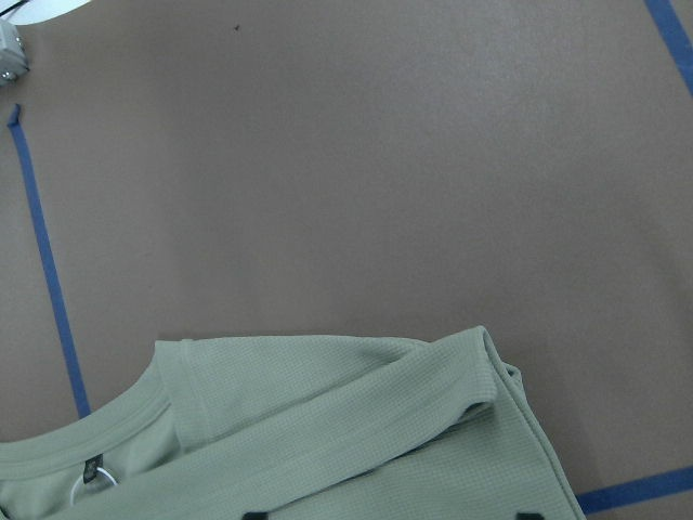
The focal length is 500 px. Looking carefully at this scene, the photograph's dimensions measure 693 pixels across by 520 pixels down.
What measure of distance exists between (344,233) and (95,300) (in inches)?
7.02

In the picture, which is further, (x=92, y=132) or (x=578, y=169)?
(x=92, y=132)

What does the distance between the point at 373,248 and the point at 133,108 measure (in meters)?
0.20

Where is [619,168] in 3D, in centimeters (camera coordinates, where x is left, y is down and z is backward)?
(-13.6, -4.5, -24.9)

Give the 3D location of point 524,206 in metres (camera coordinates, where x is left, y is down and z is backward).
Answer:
(-0.092, -0.027, -0.261)

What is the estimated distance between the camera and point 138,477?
1.010 ft

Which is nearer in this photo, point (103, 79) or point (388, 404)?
point (388, 404)

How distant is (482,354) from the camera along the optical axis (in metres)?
0.25

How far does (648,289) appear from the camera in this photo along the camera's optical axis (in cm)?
24.1

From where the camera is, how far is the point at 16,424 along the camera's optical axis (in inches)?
13.52

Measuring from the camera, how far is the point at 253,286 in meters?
0.30

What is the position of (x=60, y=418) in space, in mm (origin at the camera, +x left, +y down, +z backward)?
(192, 107, -333)

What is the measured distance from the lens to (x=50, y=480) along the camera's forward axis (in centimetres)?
32.7

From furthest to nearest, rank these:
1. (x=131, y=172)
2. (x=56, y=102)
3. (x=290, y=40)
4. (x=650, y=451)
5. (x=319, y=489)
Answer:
(x=56, y=102)
(x=131, y=172)
(x=290, y=40)
(x=319, y=489)
(x=650, y=451)

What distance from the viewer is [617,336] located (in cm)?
24.3

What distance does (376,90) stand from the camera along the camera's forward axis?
29.0cm

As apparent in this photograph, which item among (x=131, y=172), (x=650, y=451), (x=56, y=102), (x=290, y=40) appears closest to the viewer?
(x=650, y=451)

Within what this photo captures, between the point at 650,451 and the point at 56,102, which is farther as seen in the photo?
the point at 56,102

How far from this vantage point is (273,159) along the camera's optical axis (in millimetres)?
305

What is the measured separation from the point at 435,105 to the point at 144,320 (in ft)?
0.73

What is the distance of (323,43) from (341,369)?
193 millimetres

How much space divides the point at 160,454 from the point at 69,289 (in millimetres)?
129

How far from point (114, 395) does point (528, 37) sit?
12.91 inches
